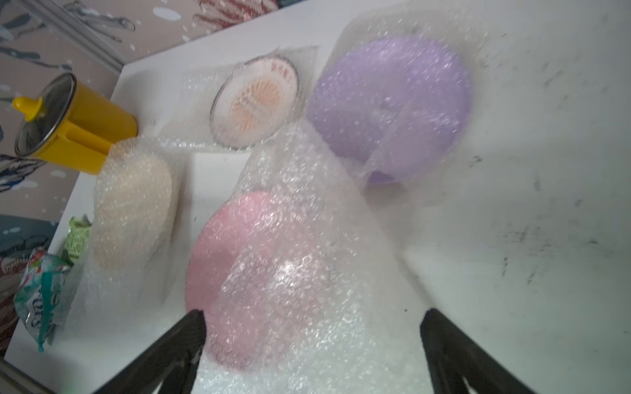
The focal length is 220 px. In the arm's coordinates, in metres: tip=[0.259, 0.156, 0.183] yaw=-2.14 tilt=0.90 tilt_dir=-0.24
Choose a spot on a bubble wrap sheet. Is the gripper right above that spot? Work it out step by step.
Bubble wrap sheet: at (121, 278)
Going straight down, the gripper lands at: (373, 300)
Offset right in the image ~ -0.371 m
Offset up in the image ~ 0.021 m
Image right, in the arm's axes = (cos(yaw), sin(yaw)) = (cos(-2.14), sin(-2.14)) = (-0.539, -0.842)
Image up, in the arm's axes = (-sin(yaw), cos(yaw)) = (0.842, -0.539)
Move = offset right * image right + offset up * image up = -0.371 * (-0.539, -0.842) + 0.021 * (0.842, -0.539) = (0.218, 0.301) m
Target = tip + move = (0.259, 0.156) + (0.218, 0.301) = (0.477, 0.457) m
Length of the move = sqrt(0.218**2 + 0.301**2) = 0.372 m
Lined up (within 0.02 m)? 0.372 >= 0.02, so no
